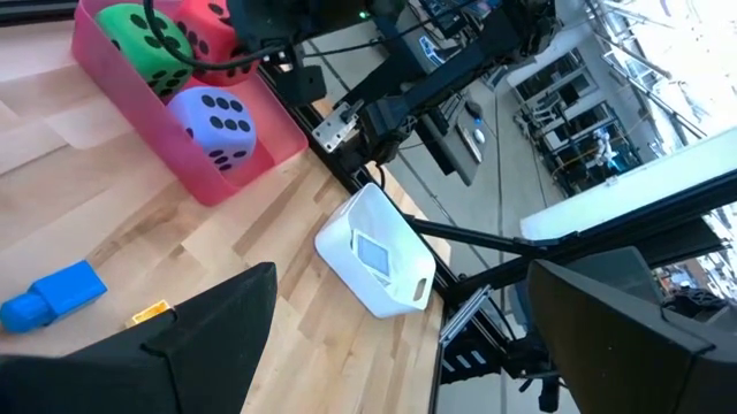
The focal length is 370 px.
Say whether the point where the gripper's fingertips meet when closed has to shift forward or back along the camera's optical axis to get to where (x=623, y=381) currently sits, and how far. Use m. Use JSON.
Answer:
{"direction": "back", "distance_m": 0.037}

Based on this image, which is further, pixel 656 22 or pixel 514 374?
pixel 656 22

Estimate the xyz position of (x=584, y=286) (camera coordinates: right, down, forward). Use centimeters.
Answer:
(4.9, 1.8, 8.5)

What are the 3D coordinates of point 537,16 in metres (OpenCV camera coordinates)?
(0.216, -0.254, 0.482)

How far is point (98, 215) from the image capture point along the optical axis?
14.23 inches

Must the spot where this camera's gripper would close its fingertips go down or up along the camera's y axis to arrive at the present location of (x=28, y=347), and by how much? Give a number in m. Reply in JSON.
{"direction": "down", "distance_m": 0.086}

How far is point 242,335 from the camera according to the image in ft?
0.276

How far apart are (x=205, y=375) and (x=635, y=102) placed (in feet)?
18.700

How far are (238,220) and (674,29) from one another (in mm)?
5515

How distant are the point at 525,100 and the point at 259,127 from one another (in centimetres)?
519.2

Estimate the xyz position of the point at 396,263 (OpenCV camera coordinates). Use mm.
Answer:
(44, 93, 654)

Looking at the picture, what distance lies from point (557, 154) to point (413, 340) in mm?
5113

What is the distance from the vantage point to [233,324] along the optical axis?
0.080 metres

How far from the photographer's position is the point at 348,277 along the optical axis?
0.572m

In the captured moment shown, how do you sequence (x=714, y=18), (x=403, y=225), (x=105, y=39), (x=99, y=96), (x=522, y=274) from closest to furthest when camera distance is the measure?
(x=105, y=39)
(x=99, y=96)
(x=403, y=225)
(x=522, y=274)
(x=714, y=18)

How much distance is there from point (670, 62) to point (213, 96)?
216.17 inches

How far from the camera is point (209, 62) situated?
41.2 centimetres

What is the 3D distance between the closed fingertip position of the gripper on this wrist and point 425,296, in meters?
0.514

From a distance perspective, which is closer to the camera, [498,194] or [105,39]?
[105,39]

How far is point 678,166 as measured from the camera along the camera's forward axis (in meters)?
3.412

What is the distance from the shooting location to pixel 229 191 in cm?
43.1

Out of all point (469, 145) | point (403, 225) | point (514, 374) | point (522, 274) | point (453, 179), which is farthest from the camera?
point (453, 179)

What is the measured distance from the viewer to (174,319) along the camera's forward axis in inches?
2.76

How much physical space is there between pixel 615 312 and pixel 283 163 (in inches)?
22.53

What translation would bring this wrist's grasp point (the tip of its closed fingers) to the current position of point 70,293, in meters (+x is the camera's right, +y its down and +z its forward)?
(-0.247, 0.047, 0.181)

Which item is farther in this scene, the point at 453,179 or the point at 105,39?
the point at 453,179

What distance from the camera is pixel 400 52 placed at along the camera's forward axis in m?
1.014
